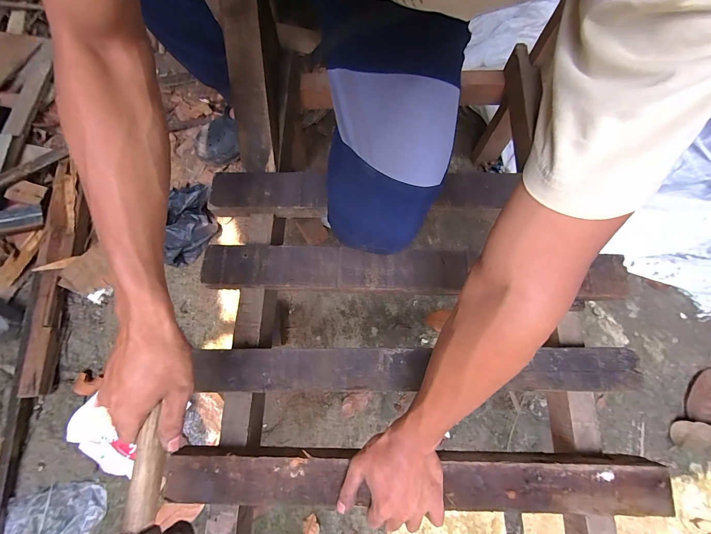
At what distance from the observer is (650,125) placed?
0.169 metres

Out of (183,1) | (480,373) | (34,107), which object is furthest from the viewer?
(34,107)

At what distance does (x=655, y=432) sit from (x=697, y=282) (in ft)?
1.240

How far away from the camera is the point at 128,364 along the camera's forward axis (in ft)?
0.918

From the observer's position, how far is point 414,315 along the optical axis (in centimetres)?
79.3

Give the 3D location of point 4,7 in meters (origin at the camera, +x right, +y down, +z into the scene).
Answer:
(-1.211, -0.895, 1.105)

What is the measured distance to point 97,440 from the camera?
65.7 cm

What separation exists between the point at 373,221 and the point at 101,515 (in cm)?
85.8

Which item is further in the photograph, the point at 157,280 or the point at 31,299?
the point at 31,299

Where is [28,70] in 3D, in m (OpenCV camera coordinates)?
(-0.986, -0.592, 0.965)

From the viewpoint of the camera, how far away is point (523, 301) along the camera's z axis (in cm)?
23.2

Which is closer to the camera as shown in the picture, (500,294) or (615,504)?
(500,294)

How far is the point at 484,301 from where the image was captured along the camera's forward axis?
0.256 m

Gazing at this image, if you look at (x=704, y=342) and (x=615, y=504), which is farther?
(x=704, y=342)

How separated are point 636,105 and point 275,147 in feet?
1.573

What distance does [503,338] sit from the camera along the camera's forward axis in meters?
0.247

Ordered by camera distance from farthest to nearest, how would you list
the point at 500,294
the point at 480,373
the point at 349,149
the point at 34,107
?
the point at 34,107 > the point at 349,149 > the point at 480,373 > the point at 500,294

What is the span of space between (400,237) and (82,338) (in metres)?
0.854

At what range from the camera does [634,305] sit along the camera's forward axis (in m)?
0.774

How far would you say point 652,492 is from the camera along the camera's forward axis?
39.9 centimetres

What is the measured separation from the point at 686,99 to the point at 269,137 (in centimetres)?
49.1

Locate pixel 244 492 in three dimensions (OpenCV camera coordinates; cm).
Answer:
(-14.2, 28.7, 40.7)

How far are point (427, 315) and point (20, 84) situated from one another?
135.3 cm
